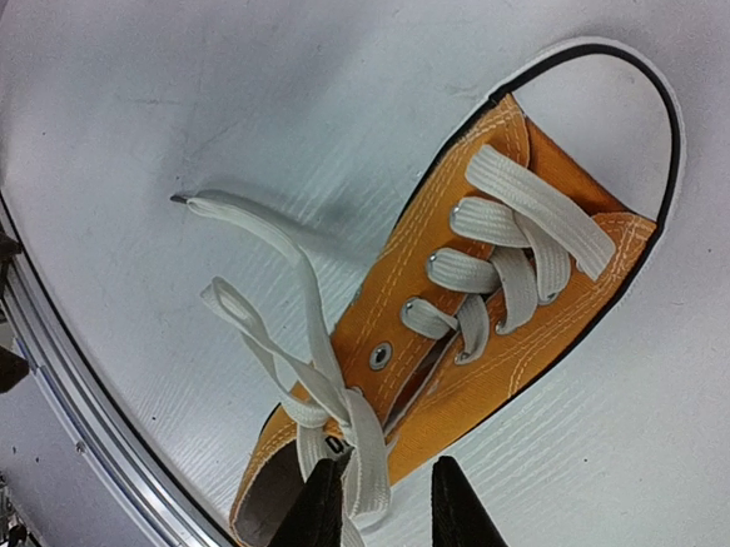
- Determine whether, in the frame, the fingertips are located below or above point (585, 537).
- above
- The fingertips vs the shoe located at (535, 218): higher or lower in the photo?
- lower
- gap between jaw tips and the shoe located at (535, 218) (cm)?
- ~7.6 cm
